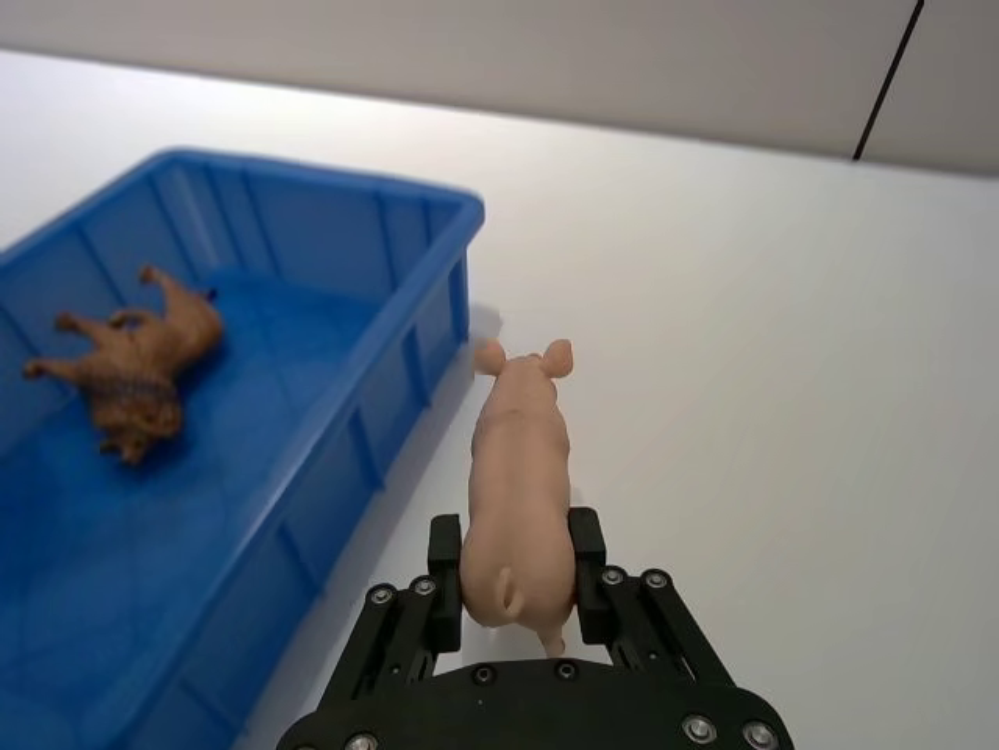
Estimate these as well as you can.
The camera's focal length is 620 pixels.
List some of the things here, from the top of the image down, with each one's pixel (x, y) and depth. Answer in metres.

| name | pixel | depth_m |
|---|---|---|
| brown toy animal | [127, 382] | 0.250 |
| brown toy animal | [517, 564] | 0.135 |
| blue plastic bin | [152, 607] | 0.216 |

